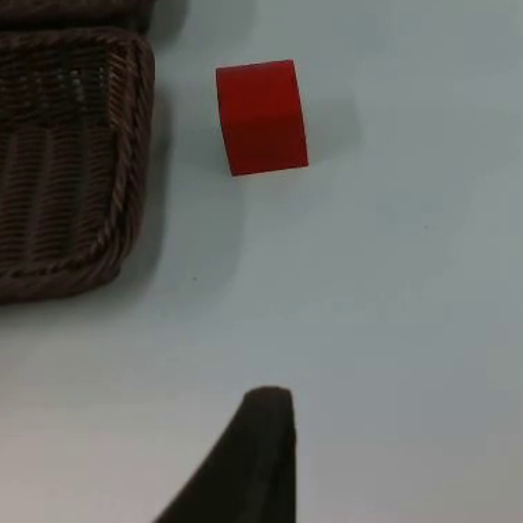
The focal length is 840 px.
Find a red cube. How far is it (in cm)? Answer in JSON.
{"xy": [260, 116], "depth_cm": 49.3}
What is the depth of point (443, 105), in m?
0.558
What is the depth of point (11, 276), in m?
0.418
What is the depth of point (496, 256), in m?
0.477
